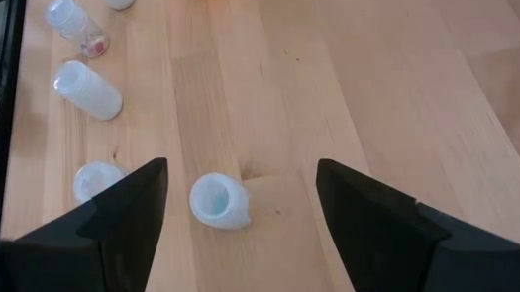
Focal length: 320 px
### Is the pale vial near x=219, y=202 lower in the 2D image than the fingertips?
yes

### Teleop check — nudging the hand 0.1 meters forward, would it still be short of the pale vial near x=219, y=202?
no

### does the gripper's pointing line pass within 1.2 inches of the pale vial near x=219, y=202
no

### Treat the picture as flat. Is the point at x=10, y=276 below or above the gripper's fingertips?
below

